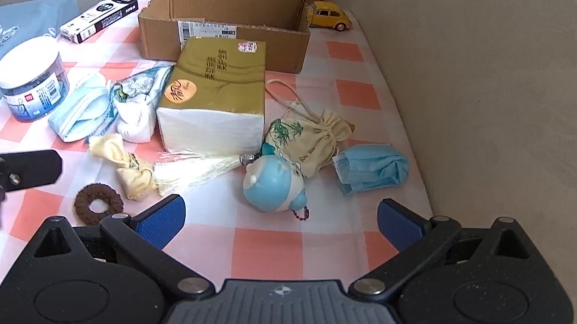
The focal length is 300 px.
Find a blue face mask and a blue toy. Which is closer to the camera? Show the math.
Blue face mask: at (365, 167), depth ≈ 26.0 cm
Blue toy: at (273, 185), depth ≈ 22.7 cm
Comparison: 22.7 < 26.0
Closer: blue toy
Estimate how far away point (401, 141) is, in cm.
34.3
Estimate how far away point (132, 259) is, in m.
0.06
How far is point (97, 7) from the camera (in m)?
0.46
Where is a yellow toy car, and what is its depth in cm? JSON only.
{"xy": [322, 13], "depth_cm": 51.0}
